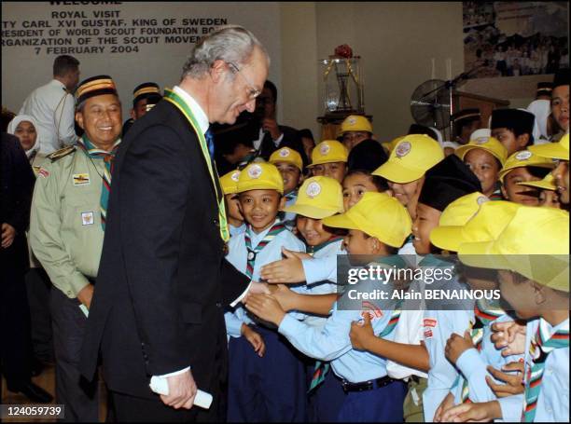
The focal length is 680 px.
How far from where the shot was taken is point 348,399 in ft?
8.84

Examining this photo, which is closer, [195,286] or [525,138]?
[195,286]

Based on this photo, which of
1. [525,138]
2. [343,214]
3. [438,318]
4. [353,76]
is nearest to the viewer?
[438,318]

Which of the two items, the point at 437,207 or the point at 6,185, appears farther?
the point at 6,185

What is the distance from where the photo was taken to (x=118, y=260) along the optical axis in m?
2.01

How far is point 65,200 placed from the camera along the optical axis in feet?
9.97

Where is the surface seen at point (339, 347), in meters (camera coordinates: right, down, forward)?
(0.20, 0.51, 2.56)

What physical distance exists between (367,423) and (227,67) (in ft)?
4.69

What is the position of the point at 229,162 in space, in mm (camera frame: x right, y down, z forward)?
(-399, -350, 4785)

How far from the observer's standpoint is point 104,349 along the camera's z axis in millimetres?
2072

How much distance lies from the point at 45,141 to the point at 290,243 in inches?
132

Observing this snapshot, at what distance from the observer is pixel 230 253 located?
3.38 m

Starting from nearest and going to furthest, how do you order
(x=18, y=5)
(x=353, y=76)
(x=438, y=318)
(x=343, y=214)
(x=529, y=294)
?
(x=529, y=294) → (x=438, y=318) → (x=343, y=214) → (x=353, y=76) → (x=18, y=5)

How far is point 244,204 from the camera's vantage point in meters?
3.37

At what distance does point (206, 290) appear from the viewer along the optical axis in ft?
6.76

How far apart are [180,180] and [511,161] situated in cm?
187

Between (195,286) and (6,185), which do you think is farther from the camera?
(6,185)

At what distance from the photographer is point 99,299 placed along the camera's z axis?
6.74ft

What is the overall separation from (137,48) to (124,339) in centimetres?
646

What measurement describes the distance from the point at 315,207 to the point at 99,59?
5470 mm

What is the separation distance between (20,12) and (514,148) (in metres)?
6.03

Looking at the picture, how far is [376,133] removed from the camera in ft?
27.2

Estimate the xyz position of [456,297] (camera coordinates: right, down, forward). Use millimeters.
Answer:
(608, 305, 2402)
